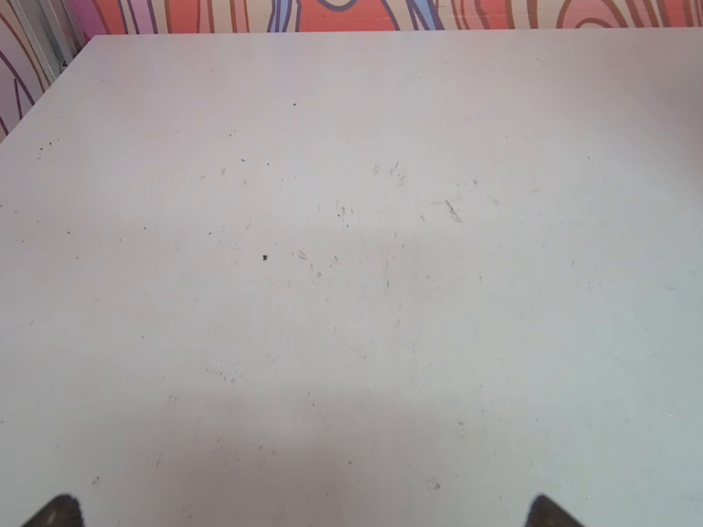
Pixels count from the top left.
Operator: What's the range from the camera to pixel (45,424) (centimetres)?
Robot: roughly 16.8 cm
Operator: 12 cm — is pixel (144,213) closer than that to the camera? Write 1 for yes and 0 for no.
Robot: 0
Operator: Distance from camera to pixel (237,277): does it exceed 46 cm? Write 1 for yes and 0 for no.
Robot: 0
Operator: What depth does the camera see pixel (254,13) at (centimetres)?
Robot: roughly 39.3 cm
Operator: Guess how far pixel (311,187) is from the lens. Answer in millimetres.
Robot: roughly 261 mm
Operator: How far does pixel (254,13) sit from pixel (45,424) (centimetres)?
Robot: roughly 35.4 cm
